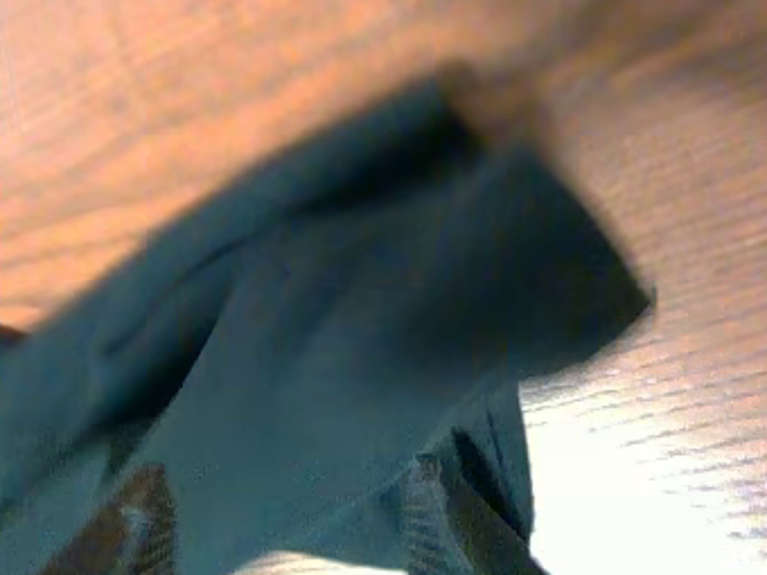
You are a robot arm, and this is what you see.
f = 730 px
The lateral shift required before the jaws line up with the black garment at column 314, row 339 is 0.01 metres right.
Looking down the gripper's axis, the fingertips are behind the black garment at column 314, row 339 by 0.13 metres.
